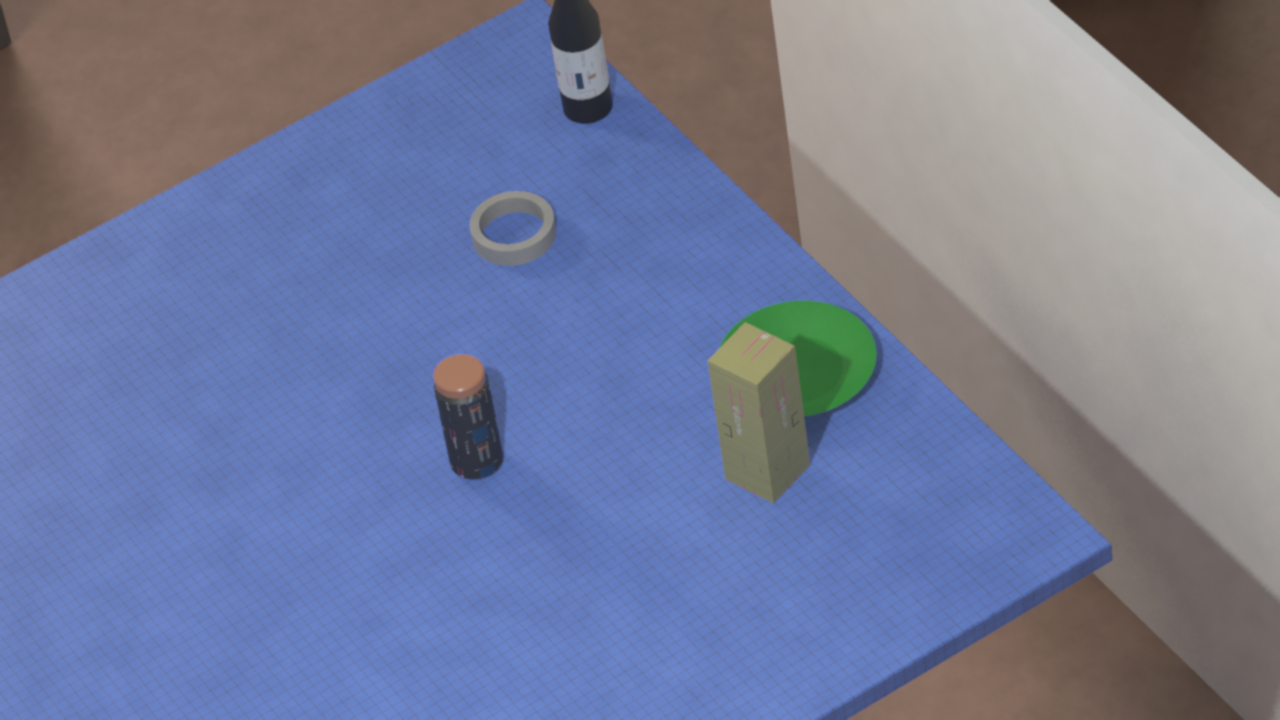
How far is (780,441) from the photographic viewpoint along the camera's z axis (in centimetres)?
523.4

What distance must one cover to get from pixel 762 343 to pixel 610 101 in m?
0.641

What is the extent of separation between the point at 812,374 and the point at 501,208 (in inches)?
18.20

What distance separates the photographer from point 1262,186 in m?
5.264

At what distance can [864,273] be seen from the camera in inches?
249.39

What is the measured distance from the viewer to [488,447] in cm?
532.0

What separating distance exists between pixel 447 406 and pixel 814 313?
0.455m

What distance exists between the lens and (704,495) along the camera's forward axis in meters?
5.300

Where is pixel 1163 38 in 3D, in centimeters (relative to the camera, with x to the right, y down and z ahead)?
(73.6, -45.2, 682.0)

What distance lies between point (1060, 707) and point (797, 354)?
81.0 centimetres

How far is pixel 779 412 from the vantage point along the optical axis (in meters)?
5.206

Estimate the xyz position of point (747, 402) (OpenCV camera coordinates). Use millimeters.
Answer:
(115, 45, 5177)

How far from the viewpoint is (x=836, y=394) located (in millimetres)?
5367

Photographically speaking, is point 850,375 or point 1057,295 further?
point 1057,295

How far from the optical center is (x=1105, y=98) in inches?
214.72

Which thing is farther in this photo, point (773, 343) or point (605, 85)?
point (605, 85)

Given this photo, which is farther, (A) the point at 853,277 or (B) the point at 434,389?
(A) the point at 853,277
